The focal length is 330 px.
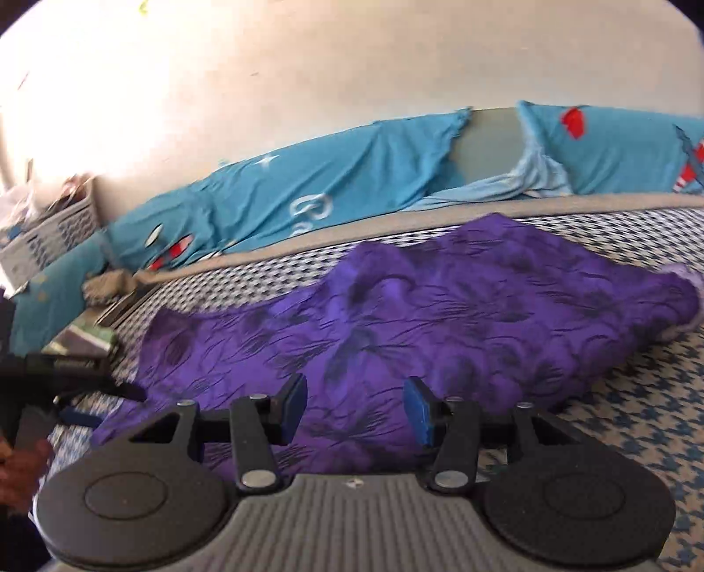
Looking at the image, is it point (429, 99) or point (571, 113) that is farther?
point (429, 99)

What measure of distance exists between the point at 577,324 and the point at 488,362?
0.254ft

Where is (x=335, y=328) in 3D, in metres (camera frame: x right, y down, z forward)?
(-0.018, 0.022, 0.310)

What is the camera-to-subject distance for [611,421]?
15.8cm

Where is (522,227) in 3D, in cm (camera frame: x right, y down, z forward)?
(17.7, -8.2, 30.6)

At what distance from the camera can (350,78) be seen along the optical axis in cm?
50.3

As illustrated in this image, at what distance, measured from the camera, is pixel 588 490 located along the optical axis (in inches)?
1.71

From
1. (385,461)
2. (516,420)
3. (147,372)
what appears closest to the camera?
(516,420)

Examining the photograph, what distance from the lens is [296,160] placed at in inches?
20.88

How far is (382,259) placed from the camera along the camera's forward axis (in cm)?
31.4

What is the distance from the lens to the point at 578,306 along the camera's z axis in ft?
0.677

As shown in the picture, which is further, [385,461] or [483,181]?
[483,181]

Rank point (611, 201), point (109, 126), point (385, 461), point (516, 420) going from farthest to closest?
point (109, 126) > point (611, 201) > point (385, 461) > point (516, 420)

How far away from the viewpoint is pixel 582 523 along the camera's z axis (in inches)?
1.43

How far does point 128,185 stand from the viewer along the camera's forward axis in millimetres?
697

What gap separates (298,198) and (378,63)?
29.8 centimetres

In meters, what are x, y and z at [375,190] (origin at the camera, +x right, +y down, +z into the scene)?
(0.034, -0.187, 0.510)

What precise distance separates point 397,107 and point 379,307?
1.416 feet

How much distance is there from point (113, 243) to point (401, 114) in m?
0.744

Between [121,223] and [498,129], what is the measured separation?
86.4cm

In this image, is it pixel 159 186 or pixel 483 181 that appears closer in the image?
pixel 483 181

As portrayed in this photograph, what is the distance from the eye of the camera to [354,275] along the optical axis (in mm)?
320

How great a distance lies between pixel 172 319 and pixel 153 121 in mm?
559
